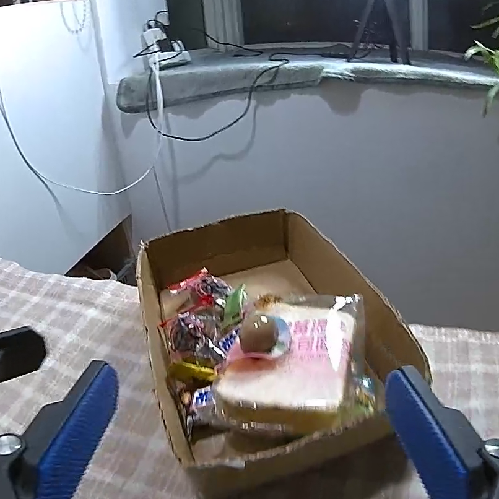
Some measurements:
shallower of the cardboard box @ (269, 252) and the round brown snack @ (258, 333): the round brown snack
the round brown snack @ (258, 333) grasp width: 25 mm
